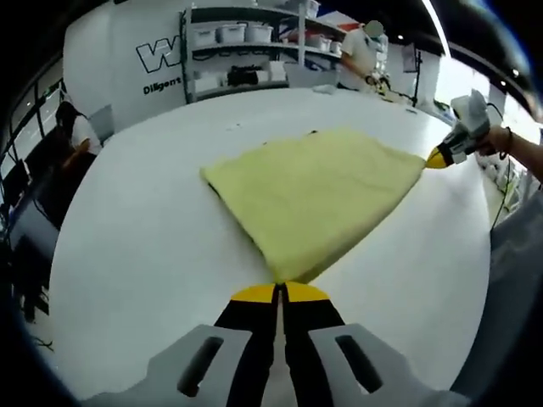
the pale yellow garment at pixel (318, 191) distance to camera: 8.2 in.
distance from camera to the white table at pixel (144, 254): 5.9 in.
point (305, 98) compared to point (304, 201), nearer: Point (304, 201).
point (275, 66) or point (205, 231) farther away: Point (275, 66).
